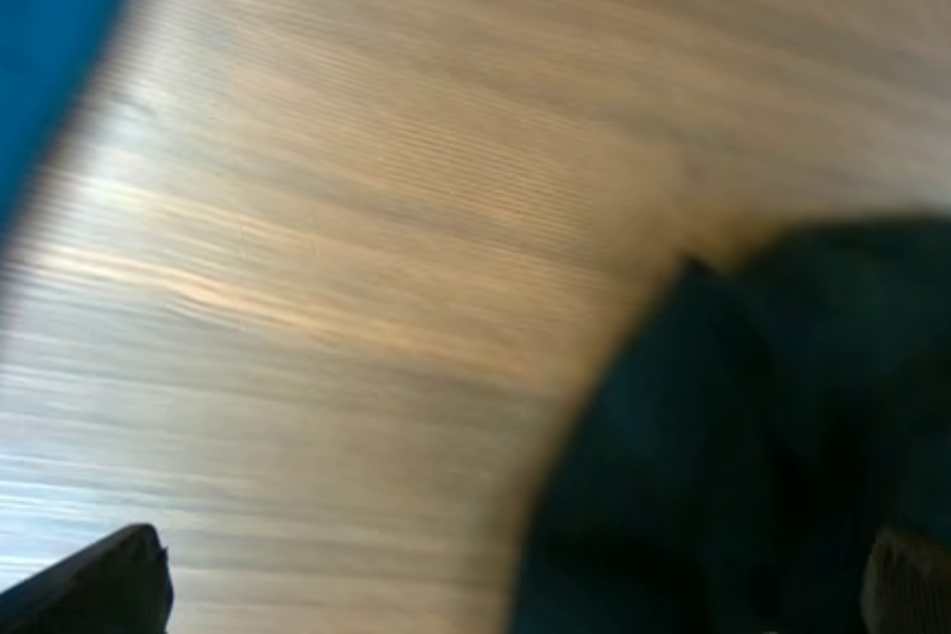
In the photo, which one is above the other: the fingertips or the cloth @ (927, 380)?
The cloth @ (927, 380).
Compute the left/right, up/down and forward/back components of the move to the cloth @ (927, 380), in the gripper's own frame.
0.162 m right, then 0.080 m down, then 0.173 m forward.
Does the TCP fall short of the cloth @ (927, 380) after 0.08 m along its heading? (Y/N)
Y.
